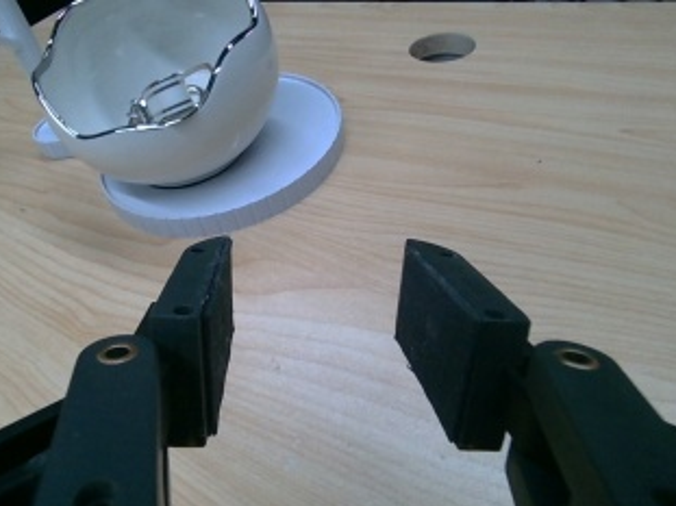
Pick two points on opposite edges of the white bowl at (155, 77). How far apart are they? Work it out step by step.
Physical size ≈ 12.7 cm
Opposite edges: (35, 93), (272, 93)
Size in pixels = 272 - 35 = 237 px
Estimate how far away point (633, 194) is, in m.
0.233
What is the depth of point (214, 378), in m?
0.079
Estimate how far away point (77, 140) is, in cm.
24.3
